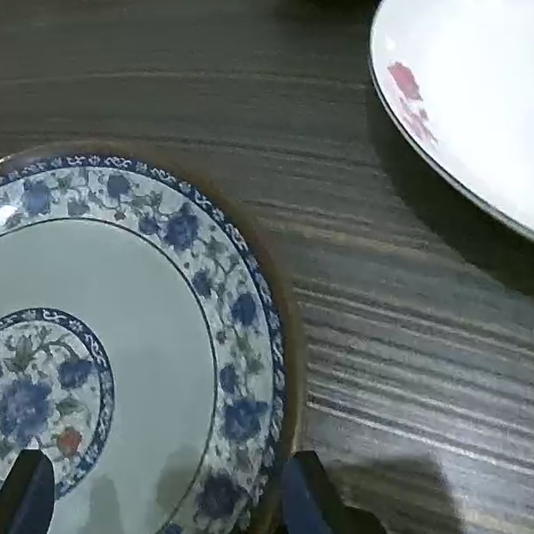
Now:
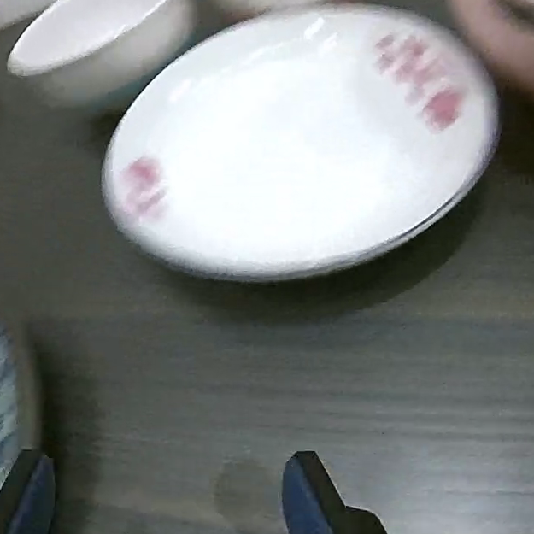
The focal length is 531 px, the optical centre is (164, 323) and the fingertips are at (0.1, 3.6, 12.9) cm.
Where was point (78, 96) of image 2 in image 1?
out of view
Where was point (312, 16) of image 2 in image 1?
out of view
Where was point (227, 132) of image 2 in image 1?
[491, 63]
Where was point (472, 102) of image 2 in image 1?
out of view
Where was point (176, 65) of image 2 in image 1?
out of view
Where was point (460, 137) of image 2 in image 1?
out of view
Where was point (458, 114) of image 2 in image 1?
out of view
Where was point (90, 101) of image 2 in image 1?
out of view
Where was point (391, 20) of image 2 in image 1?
out of view
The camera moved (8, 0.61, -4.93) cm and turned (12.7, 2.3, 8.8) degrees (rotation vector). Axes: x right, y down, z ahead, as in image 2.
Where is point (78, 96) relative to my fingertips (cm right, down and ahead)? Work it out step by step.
In image 1: out of view, so can't triangulate
Estimated depth ~ 26.9 cm
Right of the camera ~ -4.7 cm
Down from the camera ~ -12.4 cm
Offset = (right, down, depth) - fingertips = (-4.7, -12.4, 26.9) - (0.1, 3.6, 12.9) = (-4.8, -16.0, 14.0) cm
Between the fingers? no
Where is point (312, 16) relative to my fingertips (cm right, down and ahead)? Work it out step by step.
In image 1: out of view, so can't triangulate
Estimated depth ~ 23.3 cm
Right of the camera ~ 7.6 cm
Down from the camera ~ -15.8 cm
Offset = (right, down, depth) - fingertips = (7.6, -15.8, 23.3) - (0.1, 3.6, 12.9) = (7.5, -19.4, 10.4) cm
Between the fingers? no
